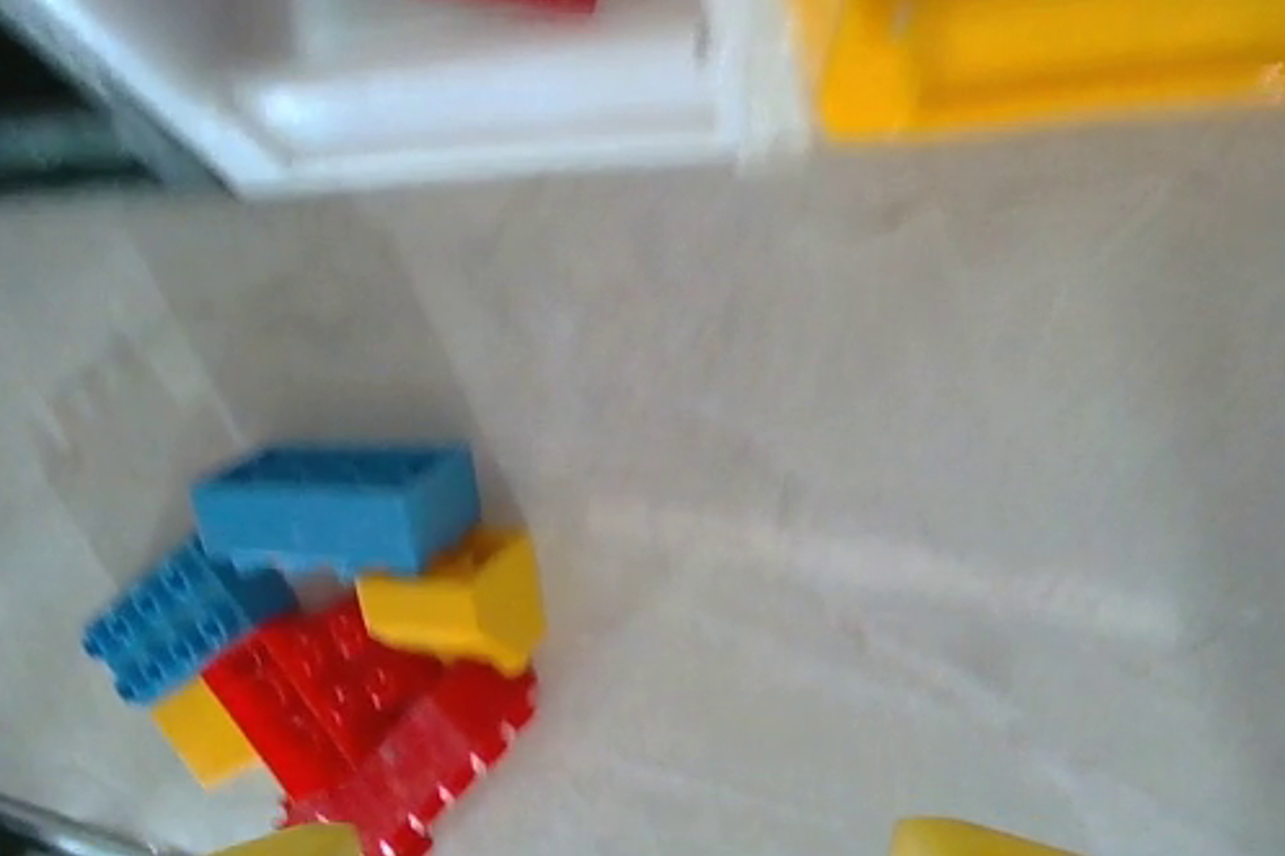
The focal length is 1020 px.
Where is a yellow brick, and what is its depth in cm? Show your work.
Pixel: (477, 603)
Edges: (368, 622), (539, 594)
Apparent size = √((539 - 368)² + (622 - 594)²) = 173 px
Real size ≈ 4.2 cm
Distance from the camera = focal length · real size / apparent size = 1020 · 4.2 / 173 = 24.8 cm
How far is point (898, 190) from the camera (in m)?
0.19
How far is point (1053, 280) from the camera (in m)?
0.19
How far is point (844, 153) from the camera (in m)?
0.19
